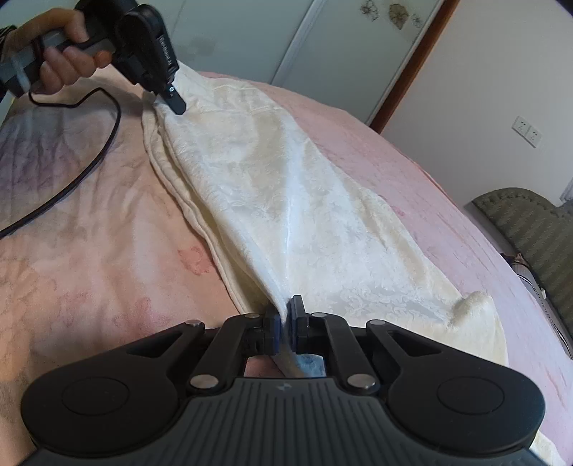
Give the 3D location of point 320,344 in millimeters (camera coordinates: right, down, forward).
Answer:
(13, 39, 94)

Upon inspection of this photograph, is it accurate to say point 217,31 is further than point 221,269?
Yes

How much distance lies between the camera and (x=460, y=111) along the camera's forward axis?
113.5 centimetres

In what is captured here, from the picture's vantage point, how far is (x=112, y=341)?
0.343 feet

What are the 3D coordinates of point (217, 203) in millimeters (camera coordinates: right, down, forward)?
(-40, -22, 156)

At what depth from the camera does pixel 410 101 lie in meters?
1.347

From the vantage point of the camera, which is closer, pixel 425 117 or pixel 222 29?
pixel 222 29

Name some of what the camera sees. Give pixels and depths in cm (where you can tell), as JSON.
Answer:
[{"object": "black cable", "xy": [90, 169]}, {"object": "pink bedspread", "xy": [90, 269], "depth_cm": 12.3}]

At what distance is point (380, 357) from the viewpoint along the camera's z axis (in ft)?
0.238

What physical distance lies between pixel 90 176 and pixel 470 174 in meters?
1.573

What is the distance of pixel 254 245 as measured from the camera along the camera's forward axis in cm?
14.2

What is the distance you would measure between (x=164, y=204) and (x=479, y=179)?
1518mm

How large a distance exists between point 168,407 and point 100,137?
25.6 cm

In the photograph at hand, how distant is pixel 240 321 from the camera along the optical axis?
95 mm

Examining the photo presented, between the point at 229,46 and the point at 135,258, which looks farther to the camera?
the point at 229,46

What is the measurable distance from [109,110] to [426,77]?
5.471ft

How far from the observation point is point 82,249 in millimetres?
127

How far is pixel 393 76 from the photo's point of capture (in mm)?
1285
